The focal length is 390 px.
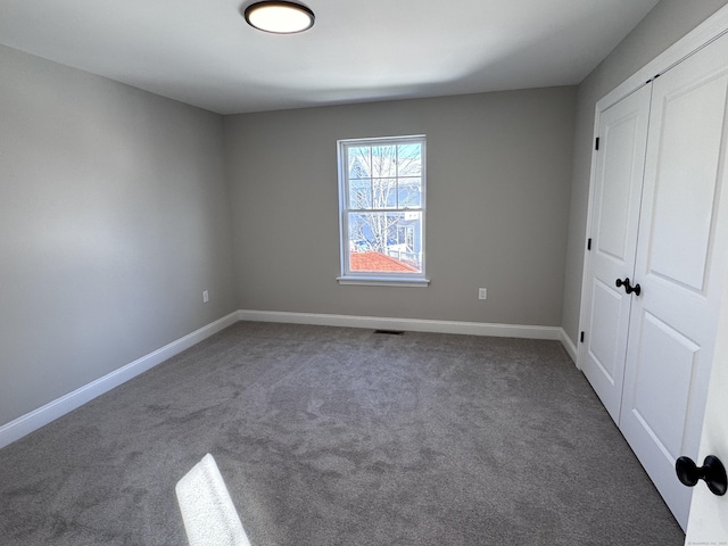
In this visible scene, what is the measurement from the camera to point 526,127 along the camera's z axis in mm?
3574

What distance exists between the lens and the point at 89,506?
1.82 meters

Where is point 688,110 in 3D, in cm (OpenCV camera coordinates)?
(137, -68, 165)

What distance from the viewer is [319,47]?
97.4 inches

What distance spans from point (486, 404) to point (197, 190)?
3307 millimetres

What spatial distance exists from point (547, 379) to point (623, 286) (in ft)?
3.52

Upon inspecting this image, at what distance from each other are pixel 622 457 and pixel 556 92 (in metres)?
2.95

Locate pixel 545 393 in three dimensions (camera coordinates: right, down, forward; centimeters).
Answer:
(130, 86, 281)

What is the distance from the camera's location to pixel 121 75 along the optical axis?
2.89 m

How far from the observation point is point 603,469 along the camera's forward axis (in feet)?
6.54

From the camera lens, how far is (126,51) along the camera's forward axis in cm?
246

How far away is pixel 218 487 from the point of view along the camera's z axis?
76.0 inches

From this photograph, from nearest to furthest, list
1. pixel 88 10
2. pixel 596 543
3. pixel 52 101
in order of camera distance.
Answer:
1. pixel 596 543
2. pixel 88 10
3. pixel 52 101

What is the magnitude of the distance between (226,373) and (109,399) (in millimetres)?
823

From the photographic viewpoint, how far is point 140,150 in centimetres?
325

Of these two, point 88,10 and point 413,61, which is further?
point 413,61

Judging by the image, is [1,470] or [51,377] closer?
[1,470]

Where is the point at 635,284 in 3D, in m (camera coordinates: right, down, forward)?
(1.47, 0.06, 2.12)

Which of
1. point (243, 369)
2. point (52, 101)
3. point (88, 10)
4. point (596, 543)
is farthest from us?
point (243, 369)

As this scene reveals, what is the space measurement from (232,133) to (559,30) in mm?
3291

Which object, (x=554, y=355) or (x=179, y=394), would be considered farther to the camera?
(x=554, y=355)

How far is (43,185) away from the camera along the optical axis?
2.52 meters

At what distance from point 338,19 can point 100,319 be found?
8.75 ft
